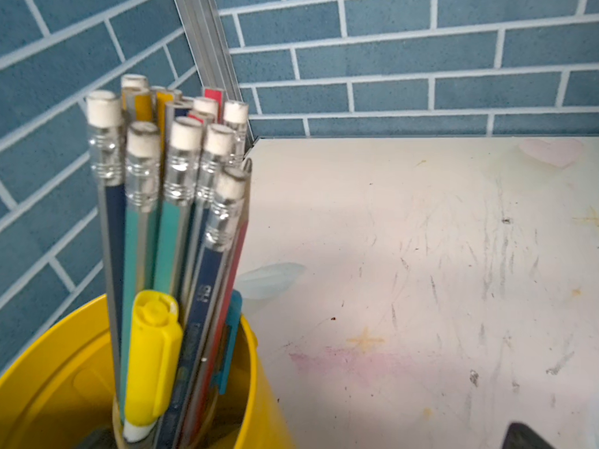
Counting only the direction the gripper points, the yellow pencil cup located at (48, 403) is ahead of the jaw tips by 3.8 centimetres.
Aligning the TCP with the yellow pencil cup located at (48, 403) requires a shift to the left.
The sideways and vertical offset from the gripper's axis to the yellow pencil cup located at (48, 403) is 9.8 centimetres to the left and 3.9 centimetres down.
